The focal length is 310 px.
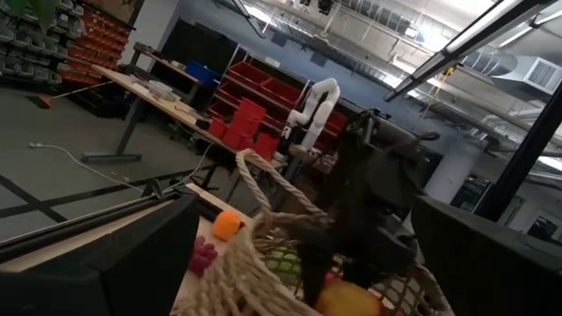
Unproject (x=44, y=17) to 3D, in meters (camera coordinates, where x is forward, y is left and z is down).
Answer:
(1.136, 0.877, -0.521)

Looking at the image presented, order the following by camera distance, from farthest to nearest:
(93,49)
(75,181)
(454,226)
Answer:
1. (93,49)
2. (75,181)
3. (454,226)

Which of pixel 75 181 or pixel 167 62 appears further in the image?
pixel 167 62

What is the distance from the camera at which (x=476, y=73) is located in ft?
13.704

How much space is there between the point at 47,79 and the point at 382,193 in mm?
4915

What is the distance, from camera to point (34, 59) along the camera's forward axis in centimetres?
381.7

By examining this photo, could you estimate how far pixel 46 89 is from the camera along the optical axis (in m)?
4.036

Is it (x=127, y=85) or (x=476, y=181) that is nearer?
(x=127, y=85)

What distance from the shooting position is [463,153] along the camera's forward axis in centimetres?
492.3

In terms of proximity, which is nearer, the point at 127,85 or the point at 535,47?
the point at 127,85

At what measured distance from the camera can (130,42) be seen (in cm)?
510.2

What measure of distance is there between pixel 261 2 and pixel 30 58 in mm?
3207

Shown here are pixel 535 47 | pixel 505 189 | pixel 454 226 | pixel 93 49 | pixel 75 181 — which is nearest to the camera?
pixel 454 226

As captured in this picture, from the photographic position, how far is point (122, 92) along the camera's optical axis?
4.634 m

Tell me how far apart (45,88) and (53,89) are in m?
0.125

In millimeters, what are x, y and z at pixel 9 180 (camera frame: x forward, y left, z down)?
(2118, 1882, 155)

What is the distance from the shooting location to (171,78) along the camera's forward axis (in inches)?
191.57

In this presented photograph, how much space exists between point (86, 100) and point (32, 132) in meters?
1.470

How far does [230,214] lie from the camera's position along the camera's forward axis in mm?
809

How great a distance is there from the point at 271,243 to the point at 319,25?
15.404 feet

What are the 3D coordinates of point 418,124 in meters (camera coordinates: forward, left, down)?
(5.099, -2.288, -0.561)

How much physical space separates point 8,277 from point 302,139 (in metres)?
2.476

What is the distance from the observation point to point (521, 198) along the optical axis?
4.759 m
